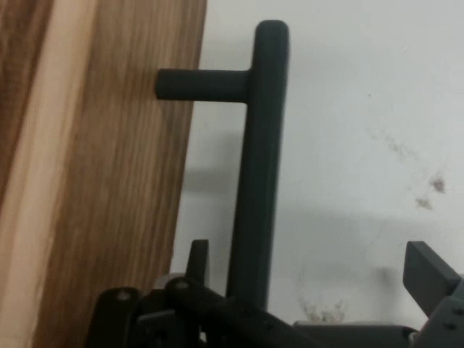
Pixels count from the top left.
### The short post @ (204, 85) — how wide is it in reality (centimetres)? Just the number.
1.3

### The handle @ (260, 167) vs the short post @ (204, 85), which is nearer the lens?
handle

